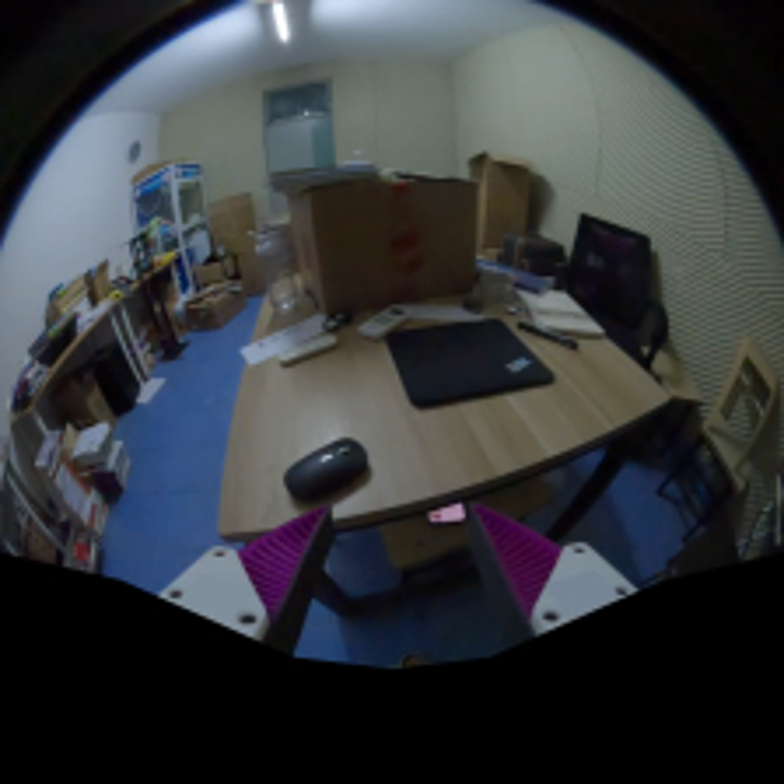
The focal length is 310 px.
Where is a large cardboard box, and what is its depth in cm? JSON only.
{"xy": [379, 239], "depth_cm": 61.1}
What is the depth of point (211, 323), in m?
2.380
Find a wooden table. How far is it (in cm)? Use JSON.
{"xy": [526, 428], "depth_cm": 39.2}
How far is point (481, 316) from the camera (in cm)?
66.6
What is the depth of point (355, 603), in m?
0.783
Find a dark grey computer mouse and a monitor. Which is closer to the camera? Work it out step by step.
Dark grey computer mouse: at (327, 463), depth: about 32.7 cm
Monitor: at (614, 278), depth: about 119.4 cm
Comparison: 32.7 < 119.4
Closer to the camera: dark grey computer mouse
